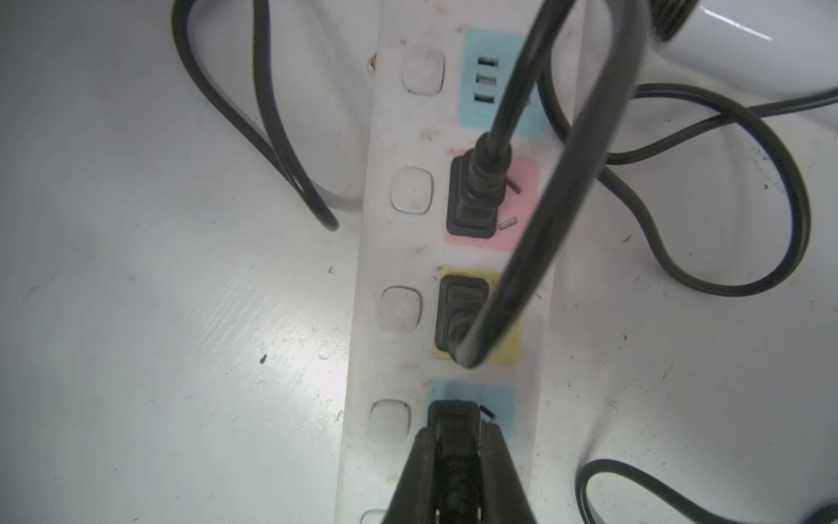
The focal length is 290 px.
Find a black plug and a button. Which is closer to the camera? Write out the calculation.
Black plug: pixel (478, 171), depth ≈ 8.6 cm
Button: pixel (423, 62), depth ≈ 11.3 cm
Compare the depths: 8.6 < 11.3
Answer: black plug
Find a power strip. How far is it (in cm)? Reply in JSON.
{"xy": [449, 46], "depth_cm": 11.3}
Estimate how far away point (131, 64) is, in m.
0.135
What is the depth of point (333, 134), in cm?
14.1
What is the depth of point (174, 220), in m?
0.138
